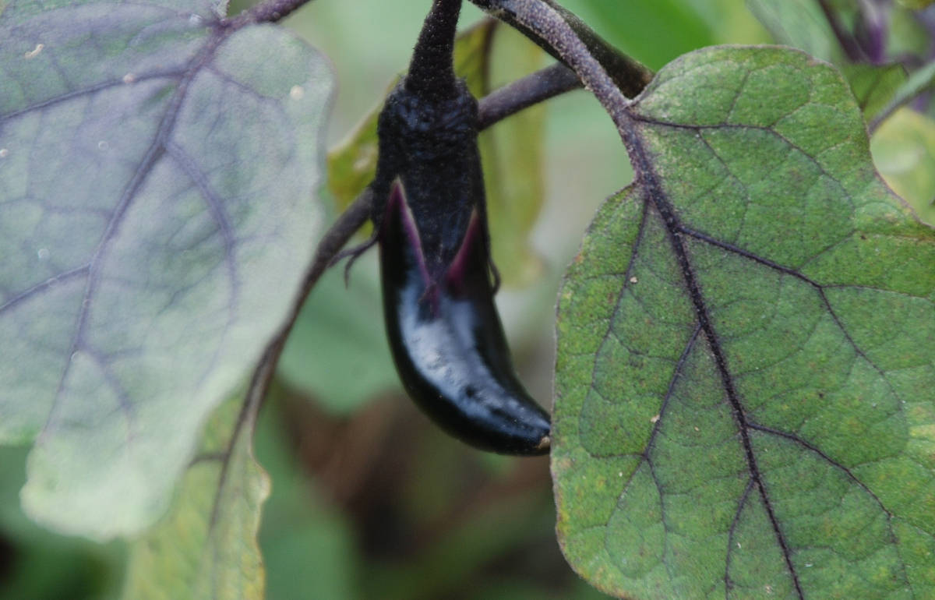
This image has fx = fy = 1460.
Of the blurred leaf at pixel x=515, y=165 and the plant branch at pixel x=308, y=284, the more remote from the camera is the blurred leaf.
A string stretched from the blurred leaf at pixel x=515, y=165 to the dark purple eggplant at pixel x=453, y=339 would measure 14.9 cm.
Seen from the camera, the large green leaf at pixel x=207, y=520 lies at a depth of 35.9 cm.
Between the point at x=80, y=301 and the point at x=419, y=265, the one lying at greater depth is the point at x=419, y=265.
Going straight from the large green leaf at pixel x=207, y=520 to the plant branch at pixel x=308, y=284 covers 7.2 cm.
The range from the camera to the dark purple eggplant at pixel x=453, y=339 is 30.1 cm.
Along the camera's viewing axis, the point at x=196, y=358 is 24.4 cm out.
